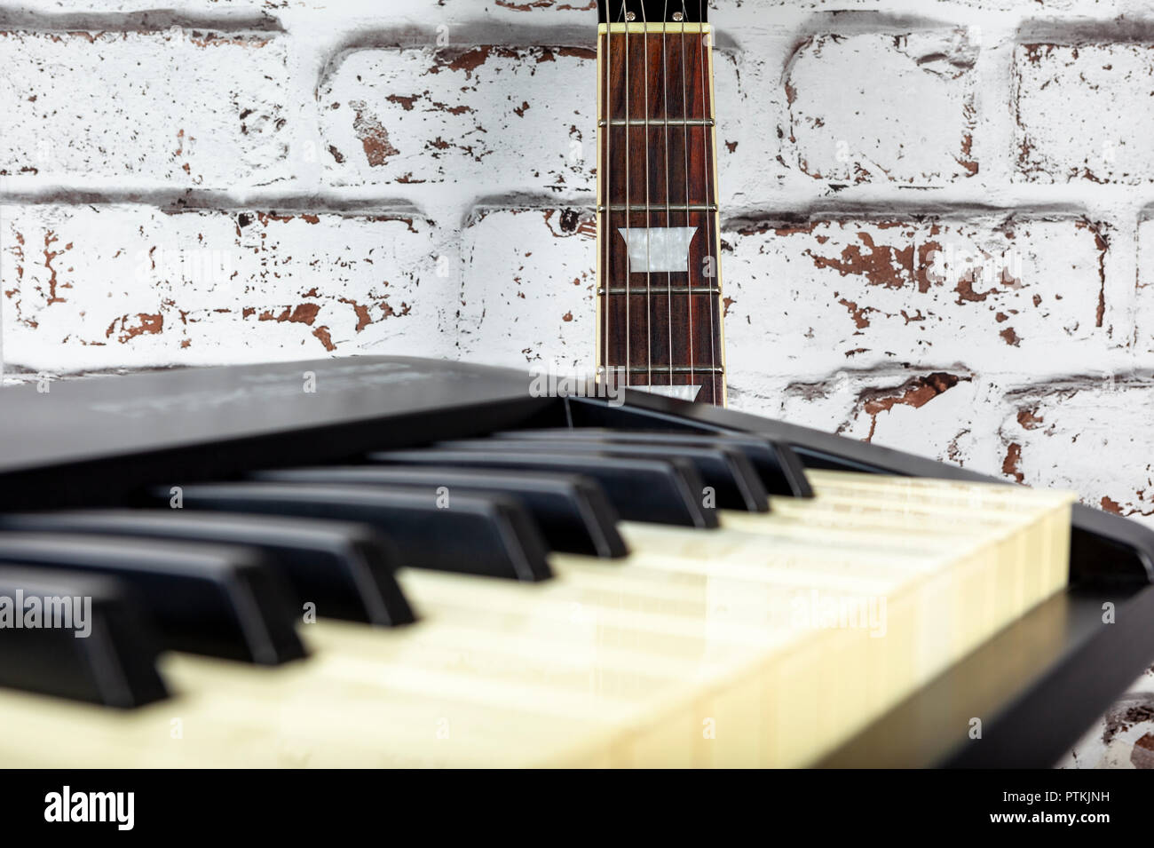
<question>narrower than 9 cm, the rosewood fretboard near (657, 208)? (yes/no)</question>
<answer>yes</answer>
<question>Which is more close to camera, the black piano key near (399, 520) or the fret wire near (667, 122)?</question>
<answer>the black piano key</answer>
<question>What's the end-to-end length of the fret wire near (667, 122) in cm?</question>
<answer>approx. 4.4 cm</answer>
